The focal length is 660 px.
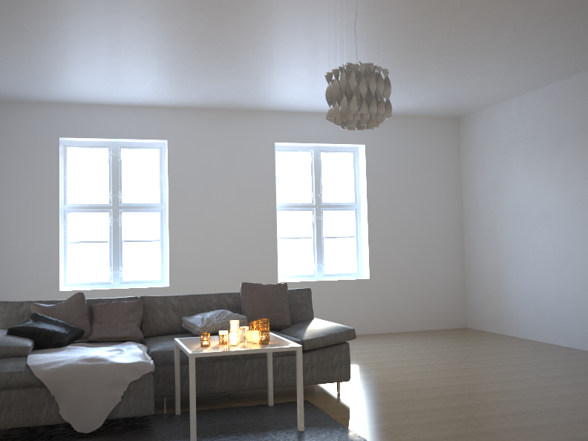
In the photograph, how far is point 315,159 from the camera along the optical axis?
8.44m

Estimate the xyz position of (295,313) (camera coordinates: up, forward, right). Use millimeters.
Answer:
(-791, 5609, 9)

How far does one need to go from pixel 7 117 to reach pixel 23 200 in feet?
3.04

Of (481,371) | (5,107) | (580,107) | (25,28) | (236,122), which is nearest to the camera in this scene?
(25,28)

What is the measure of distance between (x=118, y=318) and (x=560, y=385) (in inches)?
135

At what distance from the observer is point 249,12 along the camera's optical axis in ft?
15.4

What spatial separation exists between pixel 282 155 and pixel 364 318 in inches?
90.9

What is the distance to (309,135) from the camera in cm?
822

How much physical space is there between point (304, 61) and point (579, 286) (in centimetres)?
360

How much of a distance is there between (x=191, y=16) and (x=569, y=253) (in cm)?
456

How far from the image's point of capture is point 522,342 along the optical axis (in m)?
7.30

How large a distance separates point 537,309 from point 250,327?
422cm

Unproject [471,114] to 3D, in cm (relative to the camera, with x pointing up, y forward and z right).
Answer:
(137, 856, 231)

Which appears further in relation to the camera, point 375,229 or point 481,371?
point 375,229

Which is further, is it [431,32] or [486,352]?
[486,352]

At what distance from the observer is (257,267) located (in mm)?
7937

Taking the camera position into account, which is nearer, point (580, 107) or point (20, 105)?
point (580, 107)

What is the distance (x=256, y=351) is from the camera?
3877 millimetres

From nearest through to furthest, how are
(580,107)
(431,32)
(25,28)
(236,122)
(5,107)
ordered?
(25,28) < (431,32) < (580,107) < (5,107) < (236,122)

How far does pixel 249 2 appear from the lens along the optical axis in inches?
177

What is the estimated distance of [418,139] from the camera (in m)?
8.67

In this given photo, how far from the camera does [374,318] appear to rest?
8356 millimetres

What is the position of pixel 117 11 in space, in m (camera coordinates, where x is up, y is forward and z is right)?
(1.47, 4.59, -1.24)
